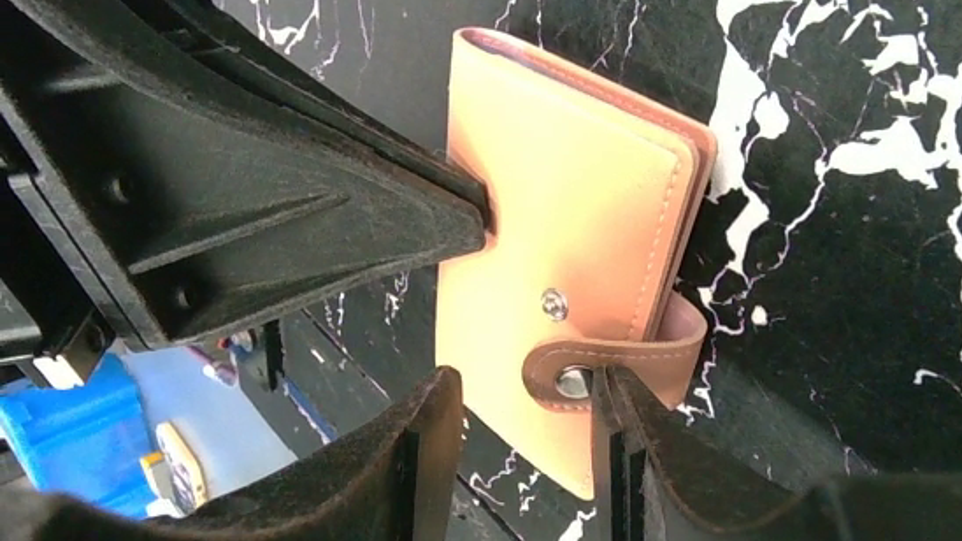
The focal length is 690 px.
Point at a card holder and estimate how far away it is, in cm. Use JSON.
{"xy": [594, 173], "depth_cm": 14.8}
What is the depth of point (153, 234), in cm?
15.3
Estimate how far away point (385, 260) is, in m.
0.17
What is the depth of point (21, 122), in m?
0.12
